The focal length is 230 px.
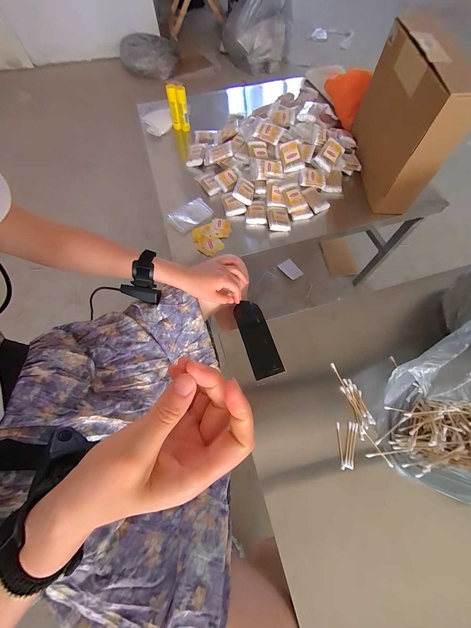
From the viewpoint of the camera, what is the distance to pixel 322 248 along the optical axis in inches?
43.36

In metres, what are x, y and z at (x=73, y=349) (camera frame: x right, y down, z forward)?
(-0.255, 0.056, 0.361)

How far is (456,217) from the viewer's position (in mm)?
1404

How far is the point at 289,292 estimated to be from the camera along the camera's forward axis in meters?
1.104

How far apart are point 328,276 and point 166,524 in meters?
1.055

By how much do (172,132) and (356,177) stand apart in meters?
0.646

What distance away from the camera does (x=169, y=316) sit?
444 millimetres

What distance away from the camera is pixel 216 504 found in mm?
364

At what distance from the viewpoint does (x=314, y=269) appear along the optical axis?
3.628 feet

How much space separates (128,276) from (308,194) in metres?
0.514

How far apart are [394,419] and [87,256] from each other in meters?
0.598

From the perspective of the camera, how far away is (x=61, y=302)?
1.092 m

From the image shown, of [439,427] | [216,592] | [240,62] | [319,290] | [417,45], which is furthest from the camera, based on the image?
[240,62]

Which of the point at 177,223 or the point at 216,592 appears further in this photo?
the point at 177,223

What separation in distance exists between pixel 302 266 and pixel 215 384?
1.047 m

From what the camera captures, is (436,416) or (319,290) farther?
(319,290)

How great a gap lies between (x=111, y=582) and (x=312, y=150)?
3.146 feet

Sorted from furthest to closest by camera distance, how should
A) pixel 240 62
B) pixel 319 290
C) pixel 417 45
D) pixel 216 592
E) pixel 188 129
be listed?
pixel 240 62, pixel 319 290, pixel 188 129, pixel 417 45, pixel 216 592

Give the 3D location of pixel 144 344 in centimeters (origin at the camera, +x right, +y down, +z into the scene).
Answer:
(-16.7, 5.6, 42.1)

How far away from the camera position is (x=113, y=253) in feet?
1.267

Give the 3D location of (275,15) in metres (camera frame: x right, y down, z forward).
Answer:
(0.299, -2.240, 1.723)

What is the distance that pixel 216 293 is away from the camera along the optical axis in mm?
463

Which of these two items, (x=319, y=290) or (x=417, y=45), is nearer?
(x=417, y=45)
